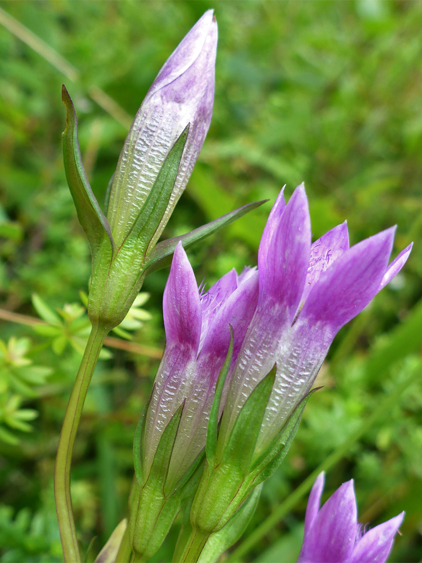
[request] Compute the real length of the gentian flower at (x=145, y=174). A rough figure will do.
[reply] 3 cm
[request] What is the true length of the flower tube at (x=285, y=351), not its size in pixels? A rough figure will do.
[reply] 3 cm
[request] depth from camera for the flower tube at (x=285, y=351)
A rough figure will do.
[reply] 7 cm
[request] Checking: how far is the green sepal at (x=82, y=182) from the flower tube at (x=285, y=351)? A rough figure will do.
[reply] 2 cm
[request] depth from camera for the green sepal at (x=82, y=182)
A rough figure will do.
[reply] 7 cm
